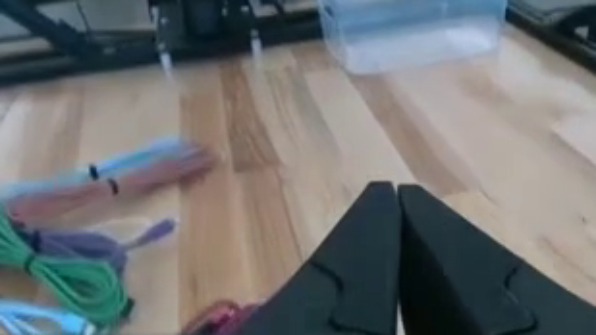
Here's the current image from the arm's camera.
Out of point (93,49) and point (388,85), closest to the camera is point (388,85).
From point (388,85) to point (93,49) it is 348 mm.
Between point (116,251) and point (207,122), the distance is 210 mm.
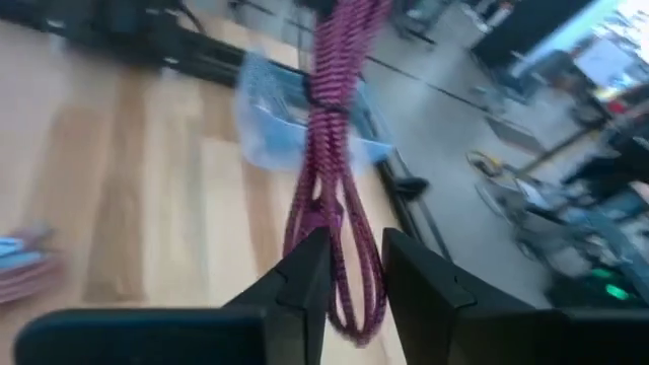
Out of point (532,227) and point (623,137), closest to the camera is point (623,137).
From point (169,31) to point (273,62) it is 164 mm.
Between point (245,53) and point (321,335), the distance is 478 mm.
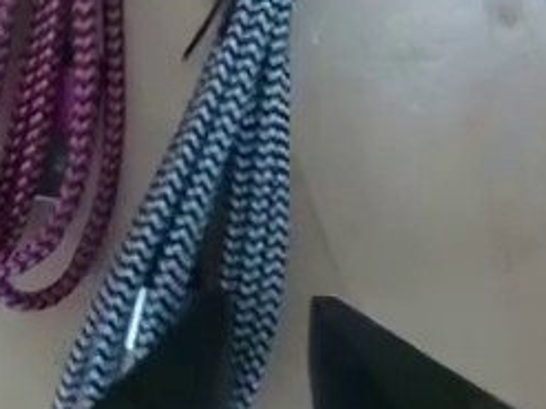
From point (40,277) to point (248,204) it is 40 mm.
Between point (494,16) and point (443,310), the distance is 48 mm.
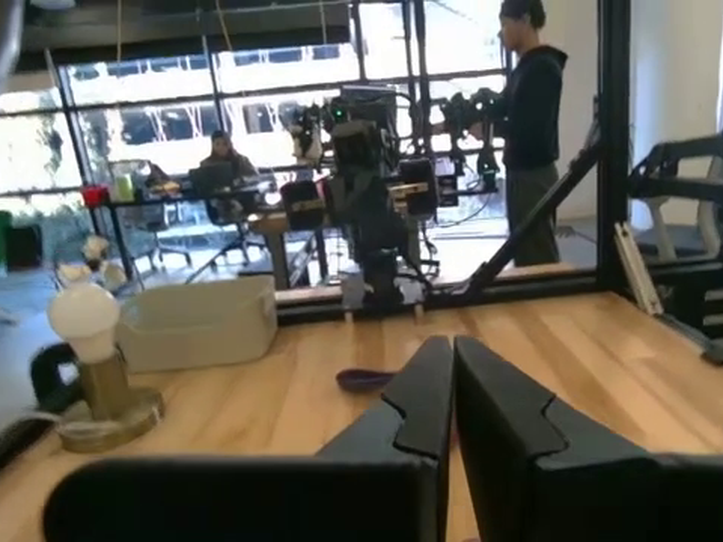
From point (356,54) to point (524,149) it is 2841 mm.
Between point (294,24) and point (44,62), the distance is 2220 mm.
